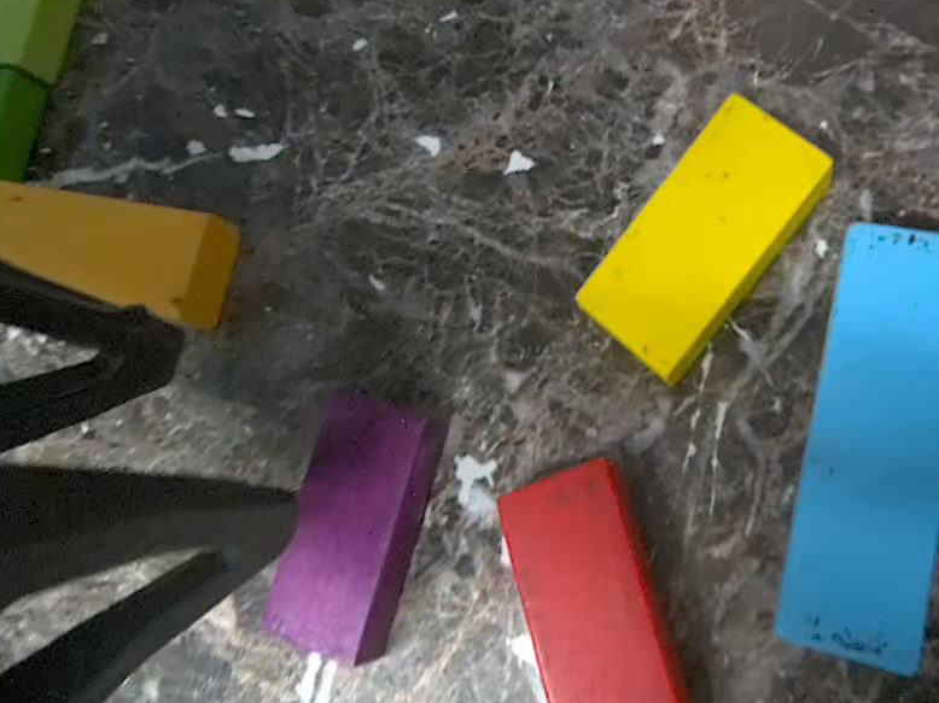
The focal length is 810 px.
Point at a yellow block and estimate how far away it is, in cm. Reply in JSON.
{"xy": [704, 235], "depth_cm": 19.1}
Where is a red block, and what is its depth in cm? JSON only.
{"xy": [588, 610], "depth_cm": 18.3}
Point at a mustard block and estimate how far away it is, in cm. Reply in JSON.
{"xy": [108, 247], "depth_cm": 23.8}
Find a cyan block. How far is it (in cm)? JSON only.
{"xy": [878, 446], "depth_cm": 17.2}
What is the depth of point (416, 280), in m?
0.23
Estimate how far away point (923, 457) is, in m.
0.17
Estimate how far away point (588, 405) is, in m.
0.21
